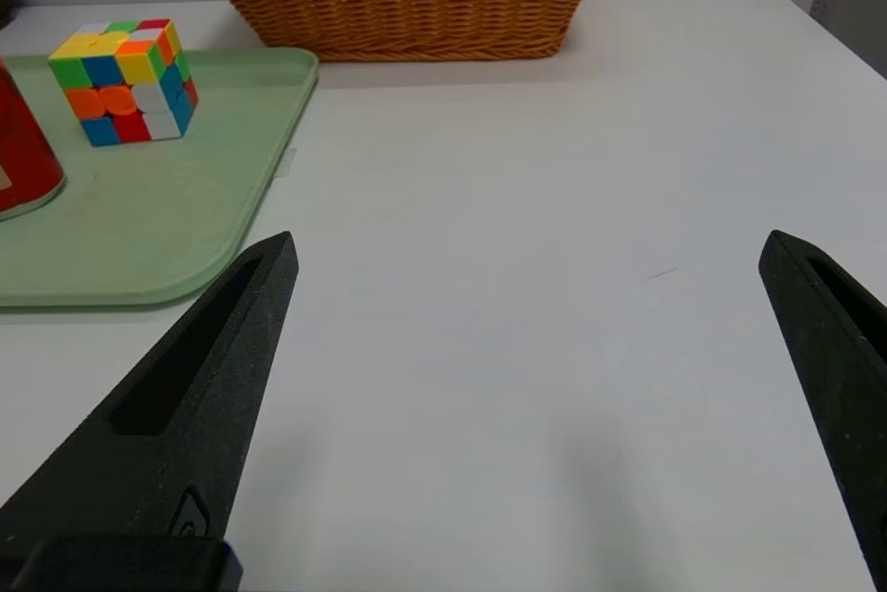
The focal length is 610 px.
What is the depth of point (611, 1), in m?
0.54
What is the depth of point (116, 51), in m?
0.34
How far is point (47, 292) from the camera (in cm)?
26.2
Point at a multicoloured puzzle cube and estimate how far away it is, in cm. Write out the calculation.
Position in the image: (119, 64)
Opposite edges: (117, 22), (130, 140)
Size in the image = sqrt((130 - 117)^2 + (140 - 22)^2) = 119 px
True size: about 7.1 cm
Depth = focal length * true size / size in the image = 610 * 7.1 / 119 = 36.4 cm
